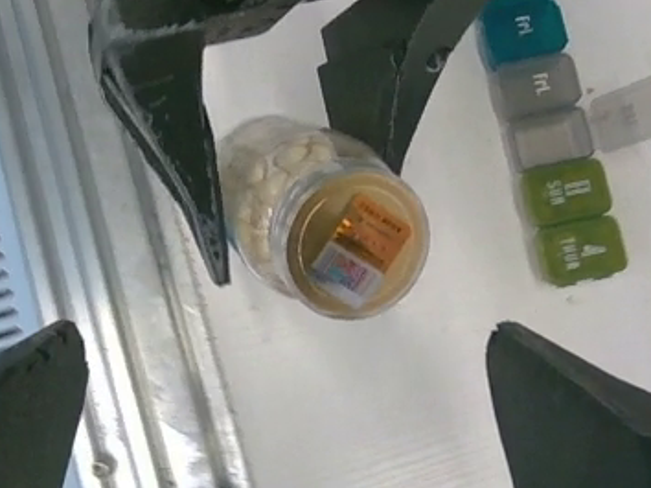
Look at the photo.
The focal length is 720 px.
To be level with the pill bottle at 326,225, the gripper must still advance 3.4 cm.
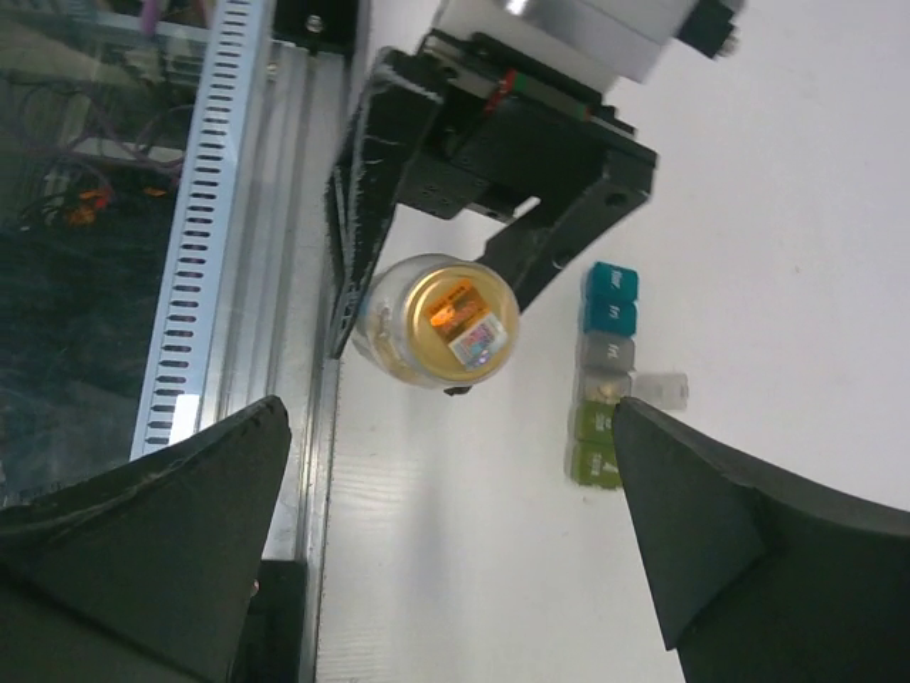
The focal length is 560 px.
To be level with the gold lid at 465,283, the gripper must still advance 4.3 cm.
